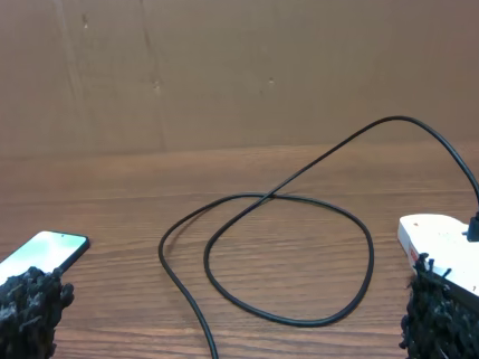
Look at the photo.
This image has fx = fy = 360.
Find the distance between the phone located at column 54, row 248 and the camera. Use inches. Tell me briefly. Looks like 16.1 inches.
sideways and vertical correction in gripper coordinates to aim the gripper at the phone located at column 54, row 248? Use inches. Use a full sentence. The gripper should go 8.3 inches to the left and 7.7 inches down.
